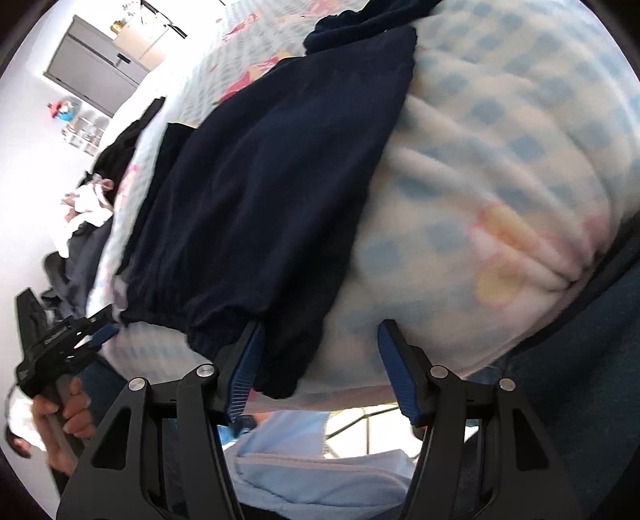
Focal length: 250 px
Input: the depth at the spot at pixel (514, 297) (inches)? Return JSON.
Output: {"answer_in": 3.2}
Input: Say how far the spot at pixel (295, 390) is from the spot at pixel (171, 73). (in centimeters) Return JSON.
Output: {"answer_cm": 112.9}
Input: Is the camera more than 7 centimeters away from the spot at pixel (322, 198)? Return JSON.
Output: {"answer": true}
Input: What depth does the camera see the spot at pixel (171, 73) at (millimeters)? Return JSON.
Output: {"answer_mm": 638}
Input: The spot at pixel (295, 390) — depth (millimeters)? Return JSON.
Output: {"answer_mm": 131}
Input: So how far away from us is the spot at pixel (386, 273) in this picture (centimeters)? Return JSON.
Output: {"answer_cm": 10.6}
